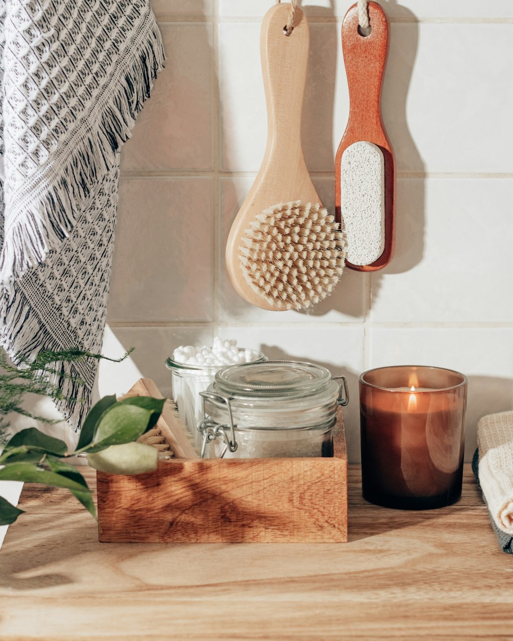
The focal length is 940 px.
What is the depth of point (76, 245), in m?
0.803
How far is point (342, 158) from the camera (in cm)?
84.1
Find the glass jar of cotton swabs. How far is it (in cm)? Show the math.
Pixel: (201, 376)
Edge pixels: (178, 413), (232, 338)
Apparent size = √((232 − 178)² + (413 − 338)²) = 92 px
True size ≈ 8.0 cm
Depth = focal length × true size / apparent size = 940 × 8.0 / 92 = 81.7 cm
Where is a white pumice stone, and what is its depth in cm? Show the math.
Pixel: (363, 202)
Edge pixels: (361, 140), (364, 263)
Apparent size = √((364 − 361)² + (263 − 140)²) = 123 px
True size ≈ 11.1 cm
Depth = focal length × true size / apparent size = 940 × 11.1 / 123 = 84.8 cm
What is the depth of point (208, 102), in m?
0.856
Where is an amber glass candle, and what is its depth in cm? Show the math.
Pixel: (412, 436)
Edge pixels: (412, 509), (413, 365)
Apparent size = √((413 − 412)² + (509 − 365)²) = 144 px
True size ≈ 11.8 cm
Depth = focal length × true size / apparent size = 940 × 11.8 / 144 = 77.0 cm
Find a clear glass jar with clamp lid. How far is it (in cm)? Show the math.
Pixel: (271, 411)
Edge pixels: (199, 422), (348, 399)
Apparent size = √((348 − 199)² + (422 − 399)²) = 151 px
True size ≈ 11.8 cm
Depth = focal length × true size / apparent size = 940 × 11.8 / 151 = 73.5 cm
